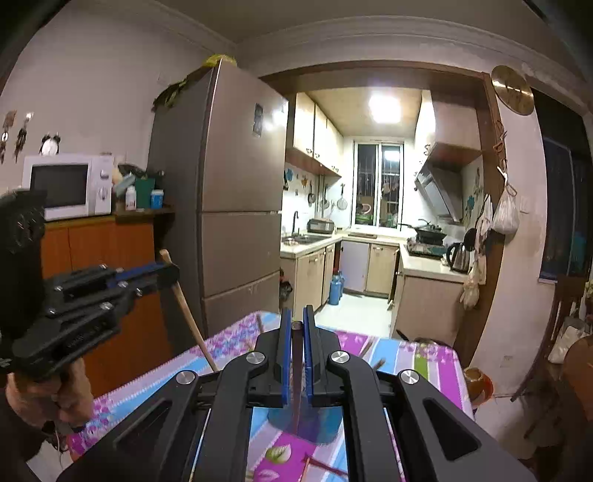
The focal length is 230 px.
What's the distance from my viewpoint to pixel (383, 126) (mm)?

It's about 2587 mm away.

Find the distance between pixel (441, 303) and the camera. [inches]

Close to 52.1 in.

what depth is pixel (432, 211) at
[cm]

Roughly 277.8 cm.

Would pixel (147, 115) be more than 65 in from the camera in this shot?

no

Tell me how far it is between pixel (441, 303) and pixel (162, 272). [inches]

I'd say 65.0 in.

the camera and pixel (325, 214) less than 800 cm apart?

yes

